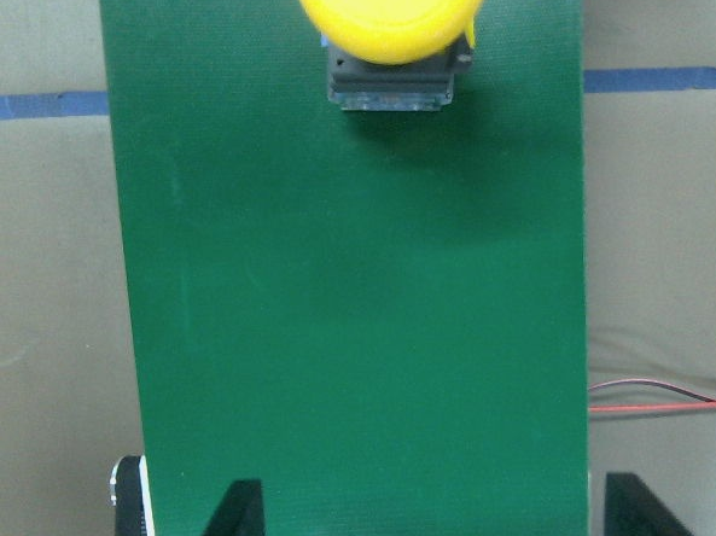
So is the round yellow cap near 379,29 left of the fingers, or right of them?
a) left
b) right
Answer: a
